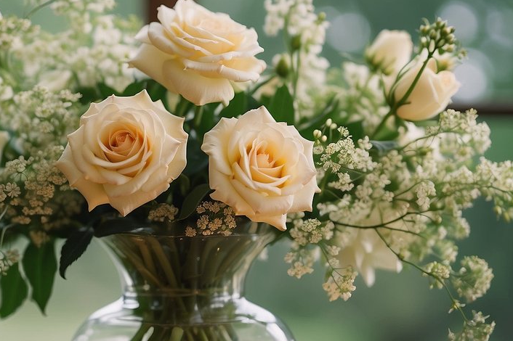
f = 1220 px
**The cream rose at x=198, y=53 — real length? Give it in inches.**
3.9

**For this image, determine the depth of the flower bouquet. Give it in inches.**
37.5

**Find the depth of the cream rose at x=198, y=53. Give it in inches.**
36.5

